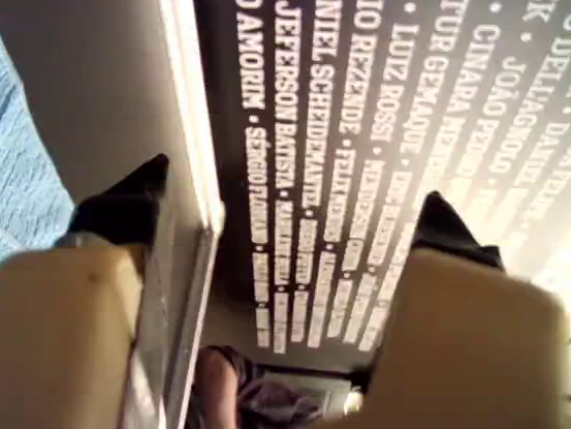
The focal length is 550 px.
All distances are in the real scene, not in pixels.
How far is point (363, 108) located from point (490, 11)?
0.620ft

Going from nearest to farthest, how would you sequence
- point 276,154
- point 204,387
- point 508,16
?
1. point 508,16
2. point 276,154
3. point 204,387

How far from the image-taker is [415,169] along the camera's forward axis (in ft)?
2.665

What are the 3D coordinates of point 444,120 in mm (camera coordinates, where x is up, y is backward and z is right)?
(123, -727, 208)

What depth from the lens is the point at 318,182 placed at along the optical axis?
86.4 cm

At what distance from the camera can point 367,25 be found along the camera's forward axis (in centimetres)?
61.6

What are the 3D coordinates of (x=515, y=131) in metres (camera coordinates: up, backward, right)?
(0.109, -0.734, 0.302)

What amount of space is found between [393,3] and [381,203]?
0.367m

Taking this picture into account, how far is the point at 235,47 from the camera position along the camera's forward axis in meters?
0.651

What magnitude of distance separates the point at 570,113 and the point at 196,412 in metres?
0.916

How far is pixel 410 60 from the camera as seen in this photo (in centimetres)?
65.1

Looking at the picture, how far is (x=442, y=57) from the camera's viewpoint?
2.116ft

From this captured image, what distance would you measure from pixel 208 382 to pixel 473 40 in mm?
911

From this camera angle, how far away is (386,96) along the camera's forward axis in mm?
701

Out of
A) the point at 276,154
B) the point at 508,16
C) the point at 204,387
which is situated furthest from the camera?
the point at 204,387

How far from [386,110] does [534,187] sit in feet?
0.904

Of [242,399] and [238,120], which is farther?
[242,399]

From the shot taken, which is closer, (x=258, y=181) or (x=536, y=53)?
(x=536, y=53)

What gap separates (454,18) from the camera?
60.1 centimetres

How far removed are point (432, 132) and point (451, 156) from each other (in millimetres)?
58

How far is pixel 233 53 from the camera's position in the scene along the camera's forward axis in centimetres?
65.9

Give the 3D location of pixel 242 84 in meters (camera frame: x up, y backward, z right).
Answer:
(0.168, -0.702, -0.056)
